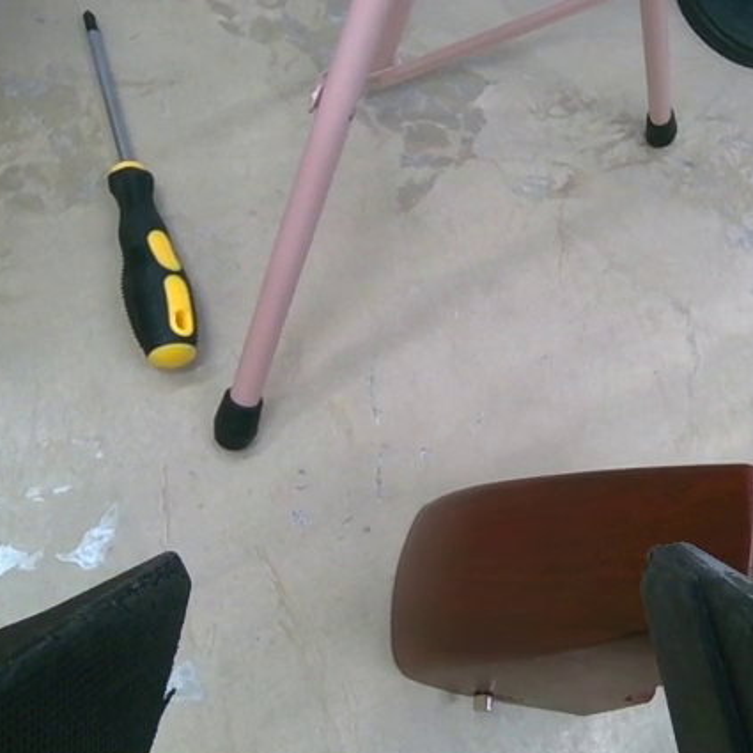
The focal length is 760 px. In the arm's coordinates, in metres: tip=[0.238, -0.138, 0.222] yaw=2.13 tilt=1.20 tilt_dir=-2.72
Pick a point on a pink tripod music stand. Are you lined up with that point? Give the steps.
Pink tripod music stand: at (364, 66)
Where the gripper would land, going straight down: (290, 642)
Error right in the image ≈ -0.007 m (measured parallel to the ground, though from here the point appears right of the landing spot)
Error up in the image ≈ 0.179 m
Image right, in the arm's axes = (cos(yaw), sin(yaw)) = (cos(2.13), sin(2.13)) = (-0.531, 0.848)
Image up, in the arm's axes = (-sin(yaw), cos(yaw)) = (-0.848, -0.531)
Move = error right · image right + error up · image up = -0.007 · (-0.531, 0.848) + 0.179 · (-0.848, -0.531) = (-0.148, -0.101) m
New position = tip + move = (0.238, -0.138) + (-0.148, -0.101) = (0.090, -0.239) m
Length of the move = √((-0.148)² + (-0.101)²) = 0.179 m
Lined up (within 0.02 m)? 0.179 ≥ 0.02, so no
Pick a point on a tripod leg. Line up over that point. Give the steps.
Tripod leg: at (238, 415)
Where the gripper would land, going straight down: (290, 642)
Error right in the image ≈ -0.032 m
Error up in the image ≈ 0.093 m
Image right, in the arm's axes = (cos(yaw), sin(yaw)) = (cos(2.13), sin(2.13)) = (-0.531, 0.848)
Image up, in the arm's axes = (-sin(yaw), cos(yaw)) = (-0.848, -0.531)
Move = error right · image right + error up · image up = -0.032 · (-0.531, 0.848) + 0.093 · (-0.848, -0.531) = (-0.062, -0.077) m
New position = tip + move = (0.238, -0.138) + (-0.062, -0.077) = (0.176, -0.215) m
Length of the move = √((-0.062)² + (-0.077)²) = 0.099 m
Lined up before moving (within 0.02 m)? 0.099 ≥ 0.02, so no
